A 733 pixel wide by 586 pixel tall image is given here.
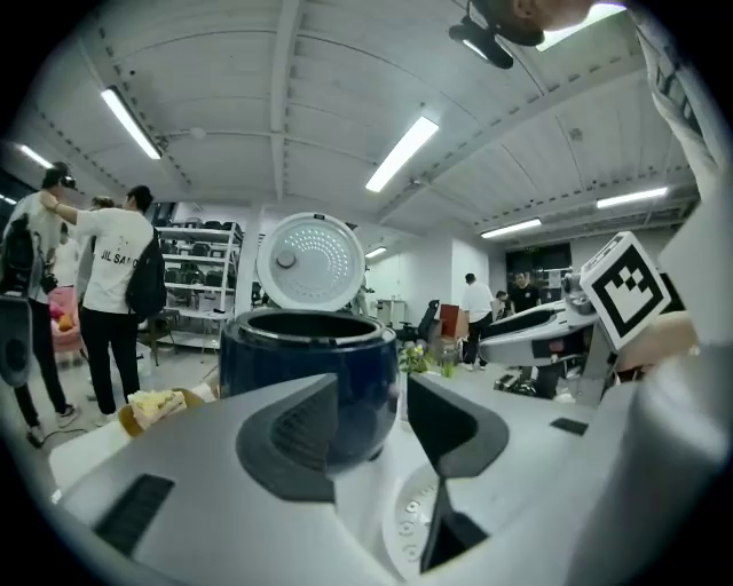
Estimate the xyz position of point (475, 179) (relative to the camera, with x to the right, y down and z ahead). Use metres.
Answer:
(1.566, -1.688, 2.109)

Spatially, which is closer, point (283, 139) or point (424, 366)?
point (424, 366)

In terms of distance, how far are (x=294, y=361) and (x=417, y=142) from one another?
1.870 metres

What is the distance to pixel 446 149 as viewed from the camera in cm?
166.0

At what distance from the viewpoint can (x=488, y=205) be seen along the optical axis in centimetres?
268.9

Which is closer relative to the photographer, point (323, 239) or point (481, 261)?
point (323, 239)

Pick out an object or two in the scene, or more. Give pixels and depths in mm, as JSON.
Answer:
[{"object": "cooker", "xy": [308, 365], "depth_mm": 143}]

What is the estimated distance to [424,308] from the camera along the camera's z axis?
3.799 meters

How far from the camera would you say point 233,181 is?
7.246 feet

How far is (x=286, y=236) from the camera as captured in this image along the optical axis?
0.395 meters

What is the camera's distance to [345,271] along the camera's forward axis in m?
0.448

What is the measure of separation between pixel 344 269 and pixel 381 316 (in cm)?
444.2

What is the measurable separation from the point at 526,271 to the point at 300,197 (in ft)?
19.112

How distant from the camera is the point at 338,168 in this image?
2.221 metres

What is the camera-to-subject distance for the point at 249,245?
253.1 centimetres

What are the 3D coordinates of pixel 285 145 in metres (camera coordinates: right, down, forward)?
(-1.101, -1.859, 1.692)

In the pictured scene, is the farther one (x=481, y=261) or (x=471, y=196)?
(x=481, y=261)

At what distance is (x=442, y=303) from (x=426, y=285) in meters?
0.618
